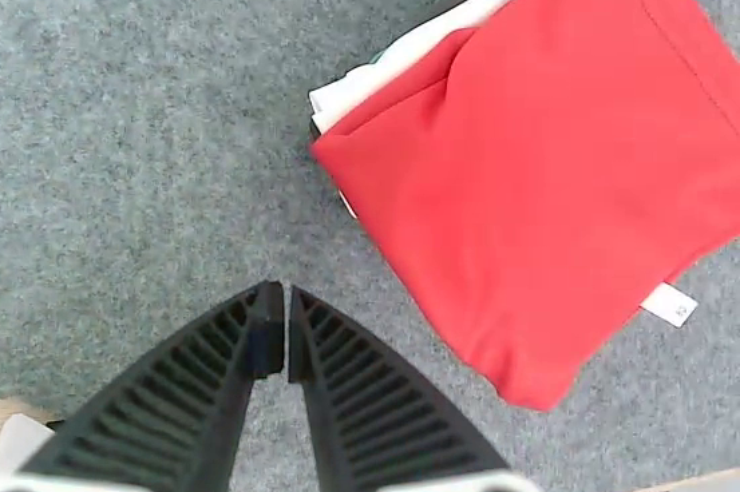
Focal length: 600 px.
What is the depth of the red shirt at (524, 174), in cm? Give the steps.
Physical span ≈ 16.8 cm
Edges: (399, 276), (711, 24)
Apparent span = √((711 - 399)² + (276 - 24)²) = 401 px
Distance from the camera = focal length × physical span / apparent span = 600 × 16.8 / 401 = 25.1 cm
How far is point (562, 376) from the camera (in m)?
0.252
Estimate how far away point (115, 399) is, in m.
0.092
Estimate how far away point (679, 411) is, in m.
0.367
